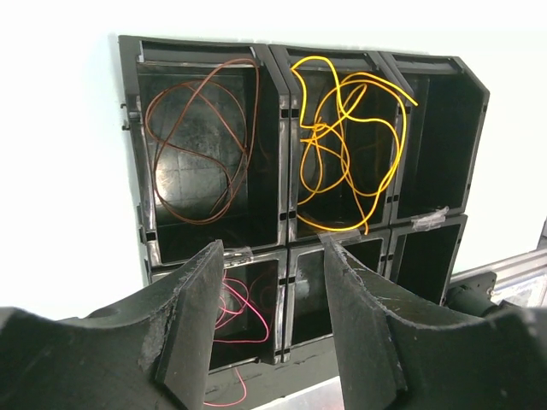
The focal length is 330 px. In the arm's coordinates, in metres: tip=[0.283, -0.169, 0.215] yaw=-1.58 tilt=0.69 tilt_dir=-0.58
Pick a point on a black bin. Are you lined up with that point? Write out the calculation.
Black bin: at (191, 181)
Spot straight below the gripper: (189, 167)
Error right in the picture: about 0.001 m
Error up in the picture: about -0.014 m
Picture right, in the arm's axes = (cos(yaw), sin(yaw)) = (cos(-1.58), sin(-1.58)) = (-0.009, -1.000)
Picture up, in the arm's axes = (-sin(yaw), cos(yaw)) = (1.000, -0.009)
Move = error right * picture right + error up * picture up = 0.001 * (-0.009, -1.000) + (-0.014) * (1.000, -0.009) = (-0.014, -0.001) m
New position = tip + move = (0.283, -0.169) + (-0.014, -0.001) = (0.269, -0.170) m
Length of the move = sqrt((-0.014)^2 + (-0.001)^2) = 0.014 m
Lined up (within 0.02 m)? 0.014 < 0.02, so yes
